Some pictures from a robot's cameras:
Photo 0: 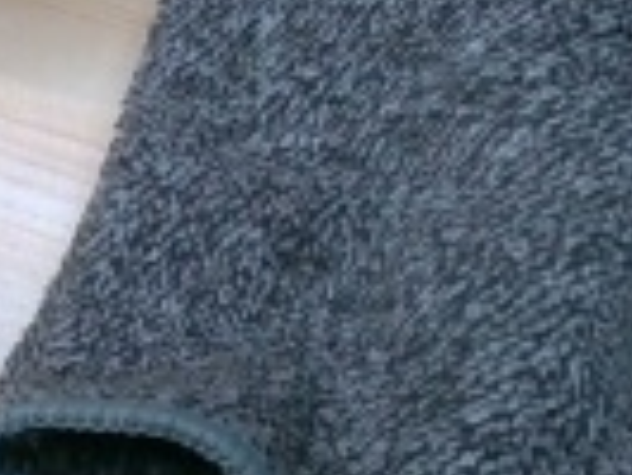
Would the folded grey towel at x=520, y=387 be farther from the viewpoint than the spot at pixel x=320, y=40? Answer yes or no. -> no
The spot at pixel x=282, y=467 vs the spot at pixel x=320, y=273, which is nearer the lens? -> the spot at pixel x=282, y=467
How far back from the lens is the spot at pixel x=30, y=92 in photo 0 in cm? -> 19.8 cm
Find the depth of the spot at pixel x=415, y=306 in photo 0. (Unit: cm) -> 15.0 cm
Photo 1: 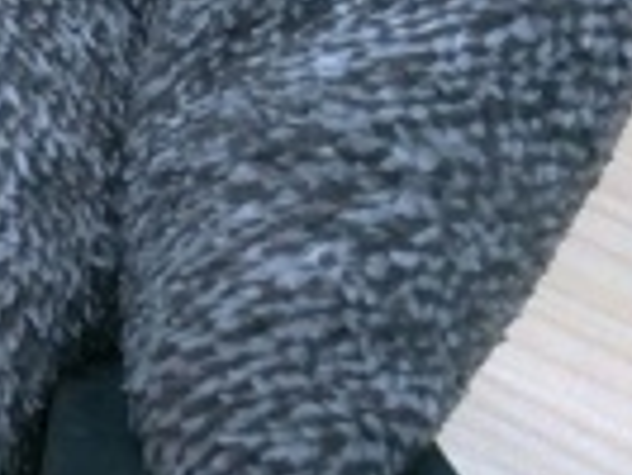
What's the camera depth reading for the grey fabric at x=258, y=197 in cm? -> 8.6 cm
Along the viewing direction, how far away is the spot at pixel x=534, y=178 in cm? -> 9.3 cm
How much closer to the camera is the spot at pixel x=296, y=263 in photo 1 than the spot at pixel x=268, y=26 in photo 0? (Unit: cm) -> 9.6 cm
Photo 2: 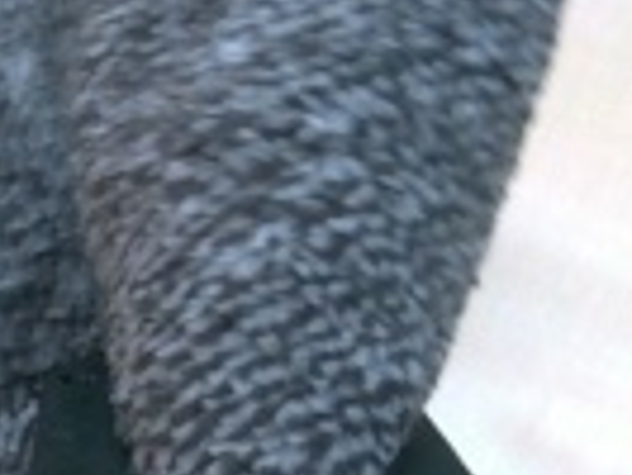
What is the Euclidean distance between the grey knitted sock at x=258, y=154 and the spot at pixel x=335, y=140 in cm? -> 0.6 cm
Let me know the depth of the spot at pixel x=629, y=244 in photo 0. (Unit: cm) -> 15.0 cm
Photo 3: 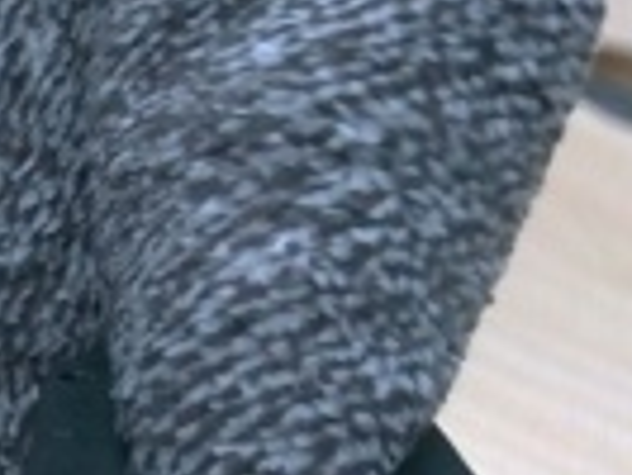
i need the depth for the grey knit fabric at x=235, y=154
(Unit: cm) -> 8.6 cm
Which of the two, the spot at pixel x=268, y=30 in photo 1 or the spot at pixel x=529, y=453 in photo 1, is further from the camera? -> the spot at pixel x=529, y=453 in photo 1
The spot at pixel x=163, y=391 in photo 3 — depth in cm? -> 8.0 cm
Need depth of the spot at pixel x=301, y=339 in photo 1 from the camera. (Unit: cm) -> 8.1 cm
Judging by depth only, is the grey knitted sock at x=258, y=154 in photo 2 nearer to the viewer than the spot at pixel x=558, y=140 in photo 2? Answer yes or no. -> yes
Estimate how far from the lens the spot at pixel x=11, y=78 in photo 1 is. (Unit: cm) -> 9.4 cm
